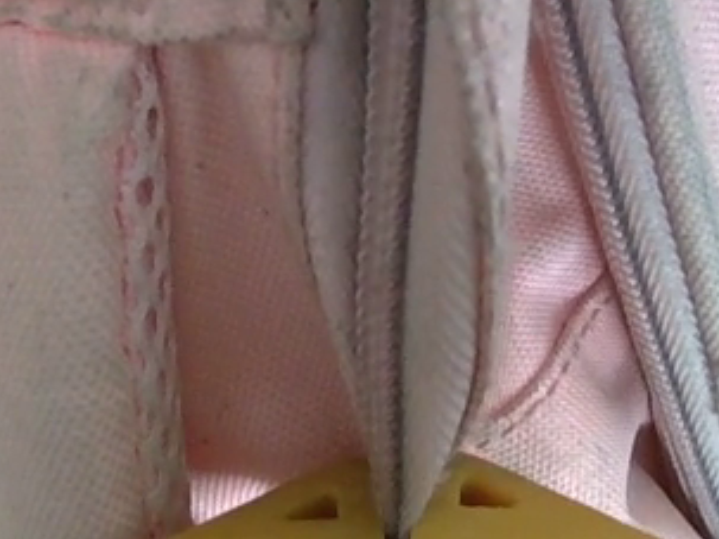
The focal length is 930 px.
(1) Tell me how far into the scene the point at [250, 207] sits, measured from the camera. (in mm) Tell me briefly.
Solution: Seen from the camera, the point at [250, 207] lies at a depth of 83 millimeters.
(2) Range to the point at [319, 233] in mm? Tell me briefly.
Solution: In this image, the depth of the point at [319, 233] is roughly 80 millimeters.
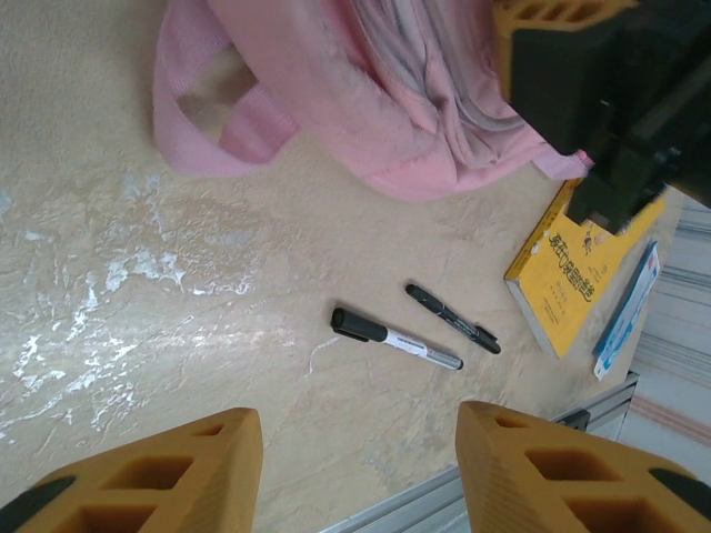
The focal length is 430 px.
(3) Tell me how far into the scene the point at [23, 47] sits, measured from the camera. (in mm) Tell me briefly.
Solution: Seen from the camera, the point at [23, 47] lies at a depth of 134 millimeters.
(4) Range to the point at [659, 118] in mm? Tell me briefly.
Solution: In this image, the depth of the point at [659, 118] is roughly 119 millimeters.
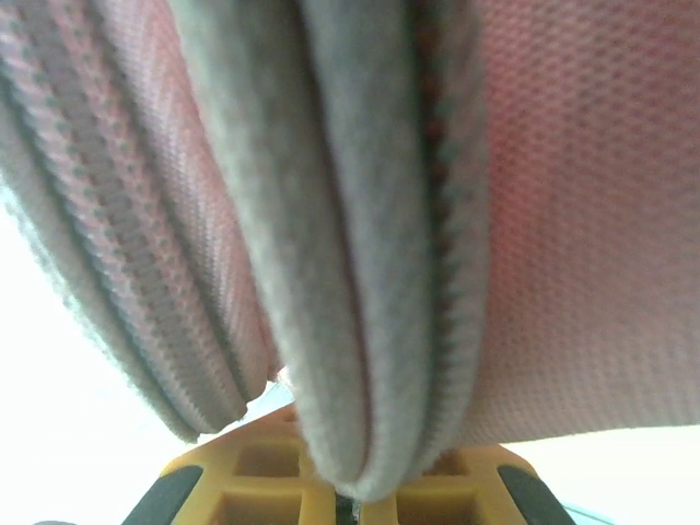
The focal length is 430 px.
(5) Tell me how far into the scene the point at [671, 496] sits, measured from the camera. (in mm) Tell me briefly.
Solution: Seen from the camera, the point at [671, 496] lies at a depth of 245 millimeters.
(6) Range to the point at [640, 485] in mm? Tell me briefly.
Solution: In this image, the depth of the point at [640, 485] is roughly 256 millimeters.
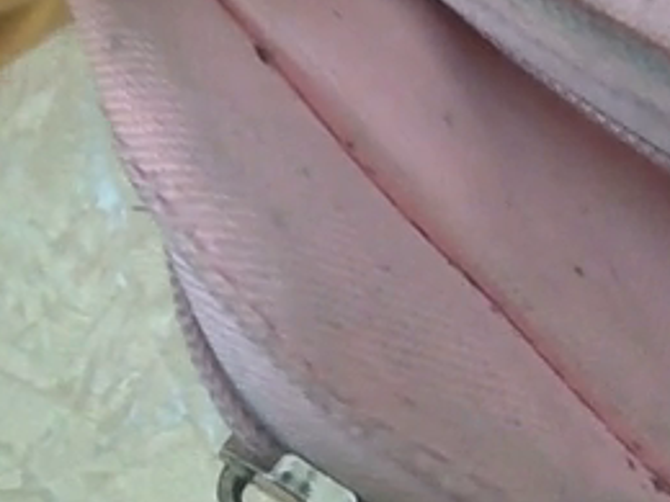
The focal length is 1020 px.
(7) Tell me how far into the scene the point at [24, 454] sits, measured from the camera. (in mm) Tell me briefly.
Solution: Seen from the camera, the point at [24, 454] lies at a depth of 238 millimeters.
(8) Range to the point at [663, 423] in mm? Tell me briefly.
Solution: In this image, the depth of the point at [663, 423] is roughly 89 millimeters.
